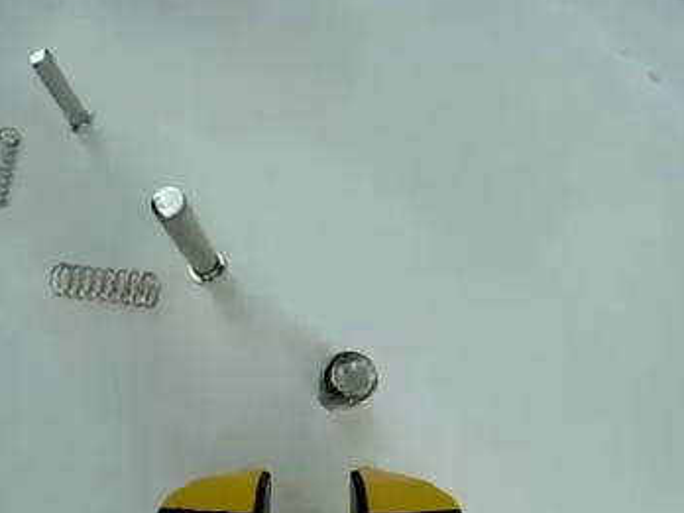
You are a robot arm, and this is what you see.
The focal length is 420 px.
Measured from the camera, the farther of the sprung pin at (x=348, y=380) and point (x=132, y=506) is point (x=132, y=506).
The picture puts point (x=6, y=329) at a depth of 0.15 meters.
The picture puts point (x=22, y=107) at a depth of 0.21 meters.
